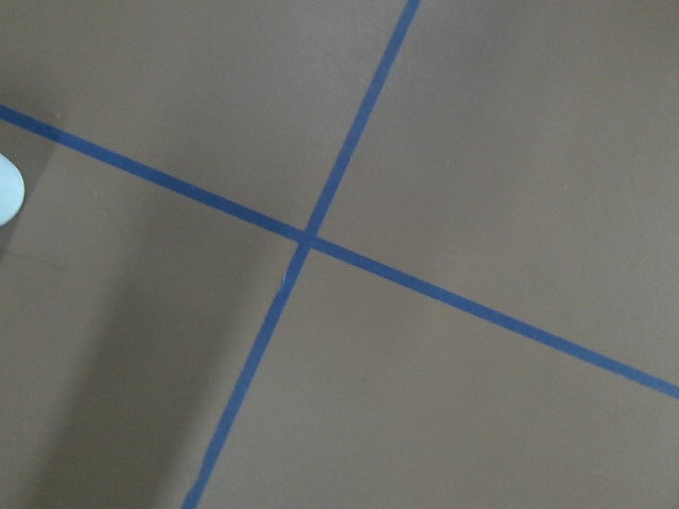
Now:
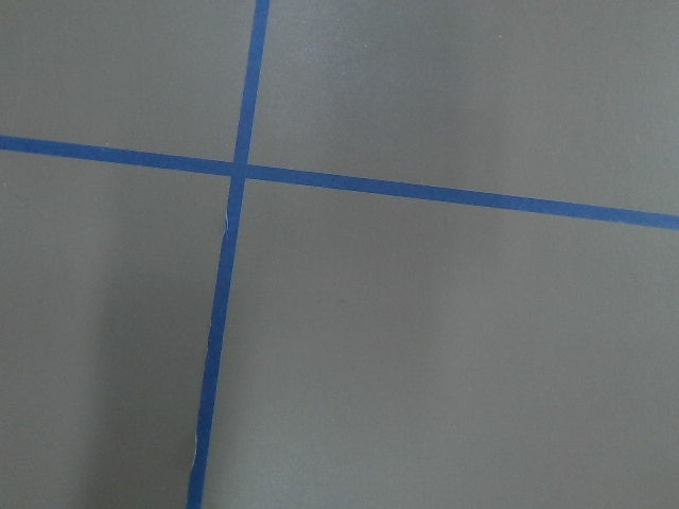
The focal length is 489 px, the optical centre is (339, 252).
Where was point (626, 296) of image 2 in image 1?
[607, 441]
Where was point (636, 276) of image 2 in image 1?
[620, 426]
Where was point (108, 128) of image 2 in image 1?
[202, 169]
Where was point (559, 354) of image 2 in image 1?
[536, 477]
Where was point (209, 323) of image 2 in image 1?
[243, 368]
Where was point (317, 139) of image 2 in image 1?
[382, 230]
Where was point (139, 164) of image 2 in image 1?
[221, 209]
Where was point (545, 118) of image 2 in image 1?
[583, 266]
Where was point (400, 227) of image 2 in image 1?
[432, 328]
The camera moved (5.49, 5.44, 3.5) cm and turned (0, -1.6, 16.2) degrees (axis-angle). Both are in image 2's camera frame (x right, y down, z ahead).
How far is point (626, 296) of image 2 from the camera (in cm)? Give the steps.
Same point in image 1: (607, 441)
Lens distortion: small
With the camera's turn undone = (607, 441) rotated by (0, 1.6, -16.2) degrees = (668, 359)
Parallax in y = 359 - 296 = 63 px
Pixels from centre = 359 - 252 = 107 px
Depth = (focal length · move down - pixels from centre · move ahead) / parallax = (489 · 5.44 - 107 · 3.5) / 63 = (2660.16 - 374.5) / 63 = 2285.66 / 63 = 36.3 cm
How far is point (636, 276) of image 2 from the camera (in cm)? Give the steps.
Same point in image 1: (620, 426)
Lens distortion: small
With the camera's turn undone = (620, 426) rotated by (0, 1.6, -16.2) degrees = (677, 340)
Parallax in y = 340 - 276 = 64 px
Pixels from centre = 340 - 252 = 88 px
Depth = (focal length · move down - pixels from centre · move ahead) / parallax = (489 · 5.44 - 88 · 3.5) / 64 = (2660.16 - 308) / 64 = 2352.16 / 64 = 36.8 cm
